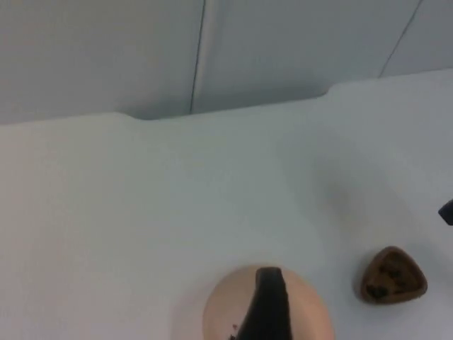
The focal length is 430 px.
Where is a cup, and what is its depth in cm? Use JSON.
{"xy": [393, 275], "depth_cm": 60.2}
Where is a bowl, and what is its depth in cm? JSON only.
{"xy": [315, 314], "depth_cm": 49.5}
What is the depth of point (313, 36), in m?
0.719
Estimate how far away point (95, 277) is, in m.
0.531
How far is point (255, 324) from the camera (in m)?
0.087
